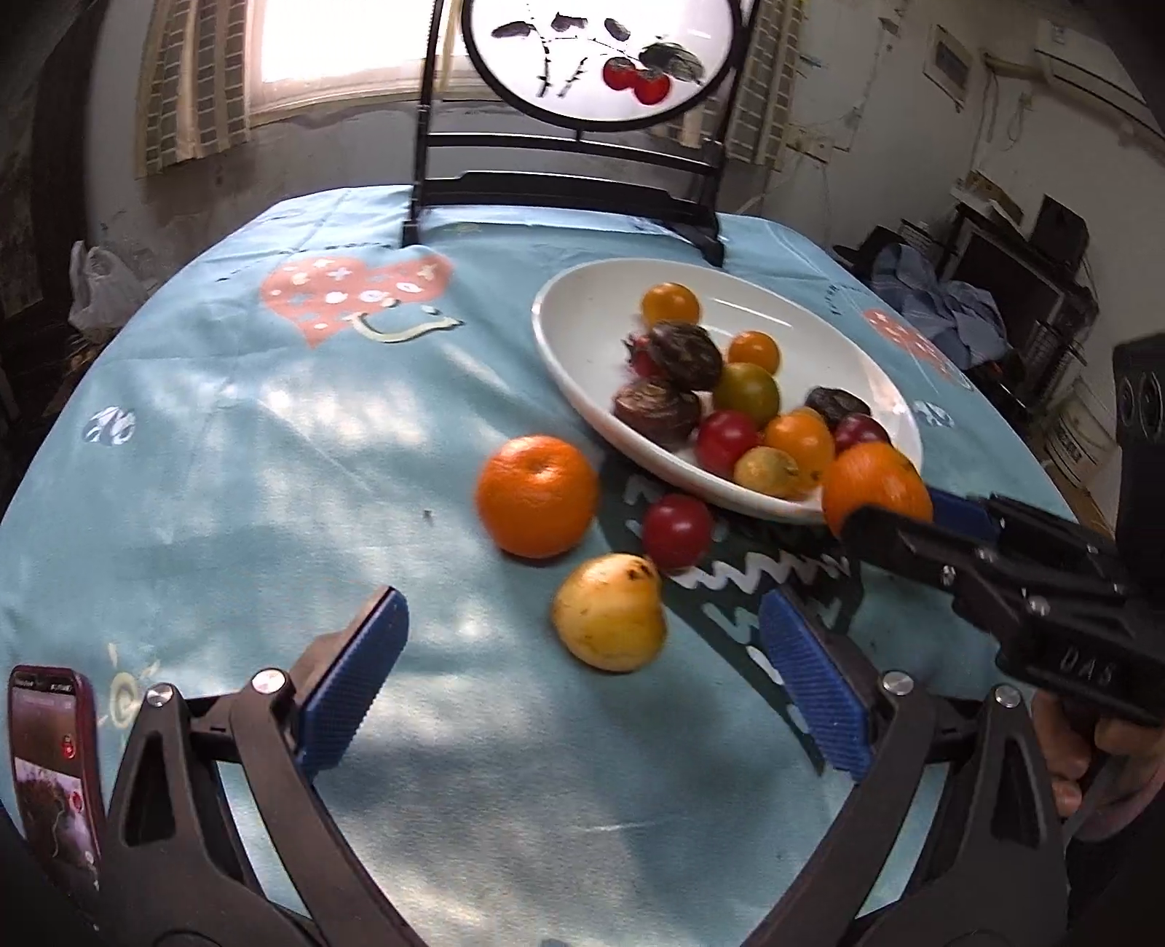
**A helper must lay a rope straight from the camera to one object. Which requires the longest rope, the round painted screen or the yellow pear?**
the round painted screen

**Sweeping your gaze up the frame from its lower edge, which would you notice first, the yellow pear or the round painted screen?**
the yellow pear

